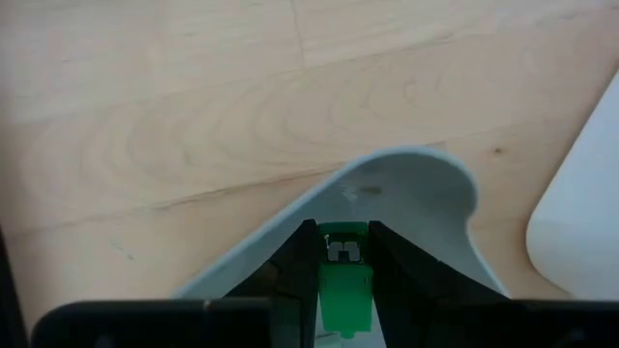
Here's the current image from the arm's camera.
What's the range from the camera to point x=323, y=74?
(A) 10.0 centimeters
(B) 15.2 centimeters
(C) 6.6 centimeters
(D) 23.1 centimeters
B
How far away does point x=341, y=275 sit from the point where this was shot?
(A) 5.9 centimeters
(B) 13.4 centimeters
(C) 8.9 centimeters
C
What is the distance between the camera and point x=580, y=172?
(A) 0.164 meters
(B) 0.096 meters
A
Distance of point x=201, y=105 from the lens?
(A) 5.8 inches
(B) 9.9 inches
A
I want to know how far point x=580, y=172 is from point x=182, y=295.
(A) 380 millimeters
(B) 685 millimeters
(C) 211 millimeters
C
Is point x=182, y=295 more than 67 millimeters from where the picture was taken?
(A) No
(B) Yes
B
